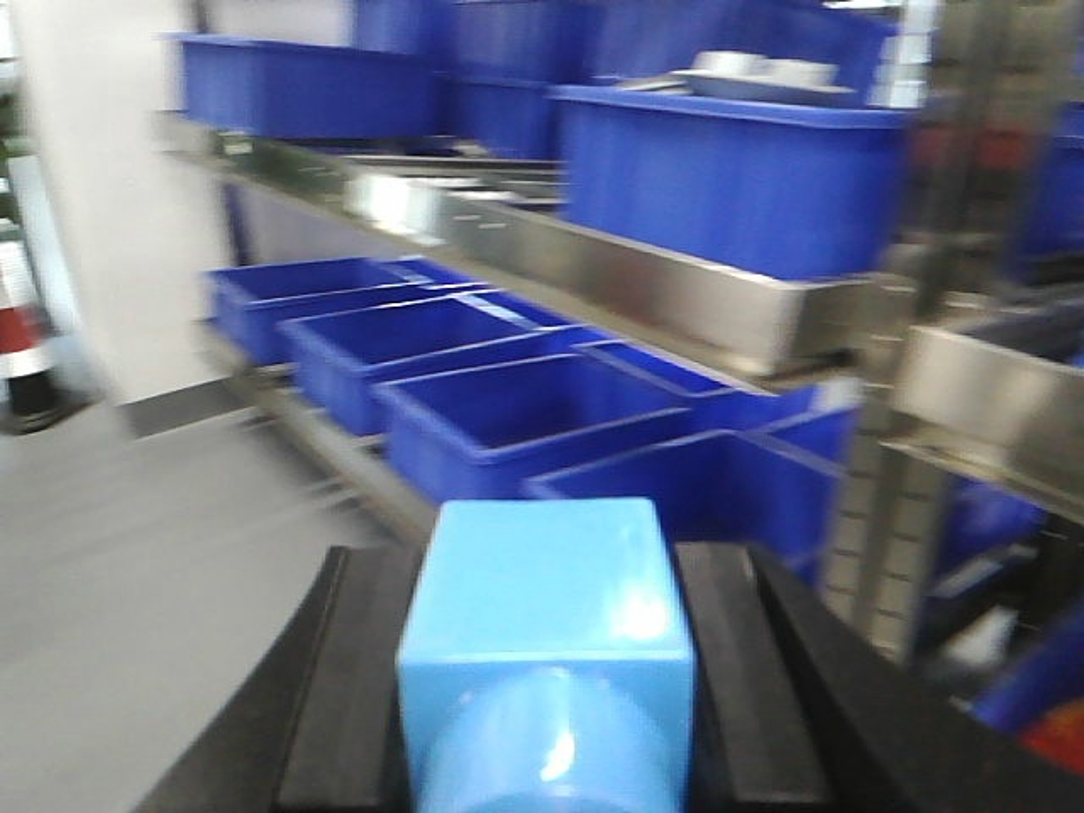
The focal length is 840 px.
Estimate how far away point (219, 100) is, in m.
1.592
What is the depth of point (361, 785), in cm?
7.4
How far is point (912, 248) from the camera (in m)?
0.697
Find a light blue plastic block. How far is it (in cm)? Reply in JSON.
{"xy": [551, 585], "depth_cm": 9.8}
